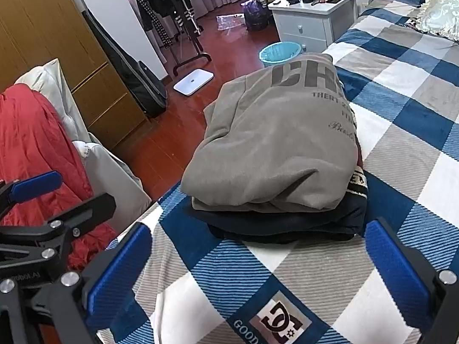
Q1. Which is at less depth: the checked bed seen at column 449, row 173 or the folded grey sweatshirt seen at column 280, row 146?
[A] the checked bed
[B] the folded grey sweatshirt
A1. [B] the folded grey sweatshirt

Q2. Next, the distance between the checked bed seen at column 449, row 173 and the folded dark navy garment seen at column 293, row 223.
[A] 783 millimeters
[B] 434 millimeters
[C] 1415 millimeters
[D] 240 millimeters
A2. [B] 434 millimeters

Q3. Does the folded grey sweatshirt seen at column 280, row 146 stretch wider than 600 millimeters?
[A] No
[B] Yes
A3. [A] No

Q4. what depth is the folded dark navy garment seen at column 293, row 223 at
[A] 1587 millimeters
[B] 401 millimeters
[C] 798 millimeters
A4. [B] 401 millimeters

